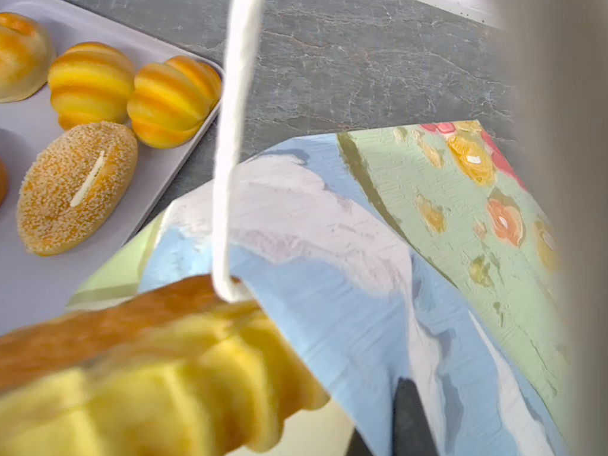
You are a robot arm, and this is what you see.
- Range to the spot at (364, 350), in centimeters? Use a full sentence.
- The z-distance from the camera to the spot at (364, 350) is 9.5 cm.
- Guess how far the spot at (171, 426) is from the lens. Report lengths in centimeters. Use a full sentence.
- The spot at (171, 426) is at a depth of 9.6 cm.
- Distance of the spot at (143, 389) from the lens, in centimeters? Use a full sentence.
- The spot at (143, 389) appears at a camera distance of 9.7 cm.
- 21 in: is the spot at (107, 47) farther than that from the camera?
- no
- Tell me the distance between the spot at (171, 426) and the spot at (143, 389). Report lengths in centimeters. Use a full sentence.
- The segment joining the spot at (171, 426) and the spot at (143, 389) has a length of 0.9 cm.
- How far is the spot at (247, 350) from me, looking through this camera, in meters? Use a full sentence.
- Along the camera's viewing axis, the spot at (247, 350) is 0.107 m out.
